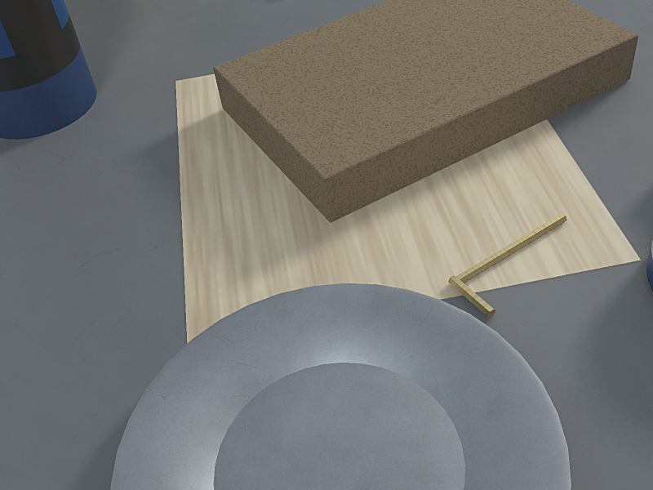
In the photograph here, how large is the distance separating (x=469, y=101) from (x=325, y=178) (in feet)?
0.355

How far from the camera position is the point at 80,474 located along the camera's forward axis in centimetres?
35.2

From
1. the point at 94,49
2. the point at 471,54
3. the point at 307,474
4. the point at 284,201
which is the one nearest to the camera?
the point at 307,474

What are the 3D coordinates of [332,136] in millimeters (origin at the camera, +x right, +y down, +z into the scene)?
(4, -64, 458)

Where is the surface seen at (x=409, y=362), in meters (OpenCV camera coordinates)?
(0.040, 0.056, 0.369)

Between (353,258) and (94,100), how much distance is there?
26.8 cm

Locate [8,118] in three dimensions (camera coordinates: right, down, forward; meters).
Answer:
(-0.224, -0.089, 0.542)

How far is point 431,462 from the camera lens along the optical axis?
0.333 meters

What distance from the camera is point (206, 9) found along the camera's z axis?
67.1 cm

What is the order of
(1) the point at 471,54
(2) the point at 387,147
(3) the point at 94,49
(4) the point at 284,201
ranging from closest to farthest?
(2) the point at 387,147, (4) the point at 284,201, (1) the point at 471,54, (3) the point at 94,49

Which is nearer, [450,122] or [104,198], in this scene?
[450,122]

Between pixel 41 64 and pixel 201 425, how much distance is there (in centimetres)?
30.2

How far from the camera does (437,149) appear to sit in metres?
0.466

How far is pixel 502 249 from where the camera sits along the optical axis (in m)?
0.418

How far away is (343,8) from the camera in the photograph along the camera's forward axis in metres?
0.646

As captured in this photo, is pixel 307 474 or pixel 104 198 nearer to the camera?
pixel 307 474

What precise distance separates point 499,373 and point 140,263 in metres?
0.216

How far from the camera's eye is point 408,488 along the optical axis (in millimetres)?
325

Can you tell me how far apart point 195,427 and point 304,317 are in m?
0.077

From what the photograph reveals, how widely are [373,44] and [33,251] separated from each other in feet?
0.859

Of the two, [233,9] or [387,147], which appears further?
[233,9]

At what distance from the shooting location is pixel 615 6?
602mm

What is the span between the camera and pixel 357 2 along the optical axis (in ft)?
2.134
